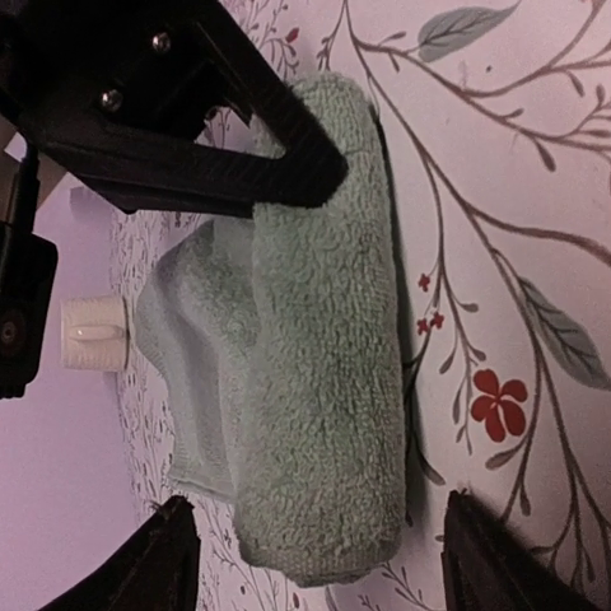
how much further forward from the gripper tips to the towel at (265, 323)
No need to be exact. 3 centimeters
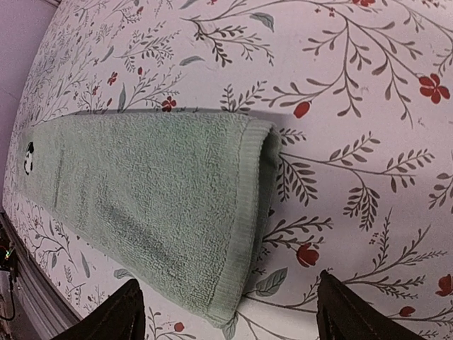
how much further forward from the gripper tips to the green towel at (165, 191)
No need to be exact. 7 centimeters
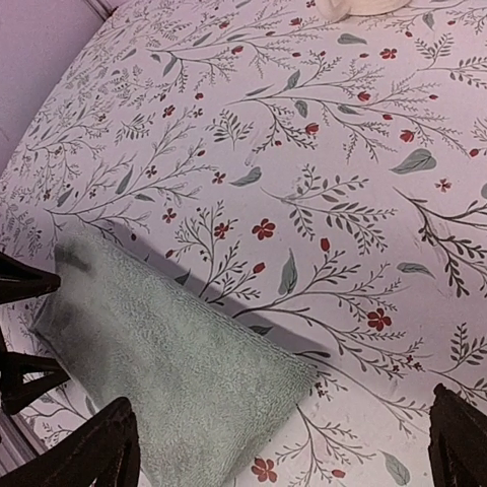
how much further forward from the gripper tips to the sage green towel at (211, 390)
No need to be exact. 9 centimeters
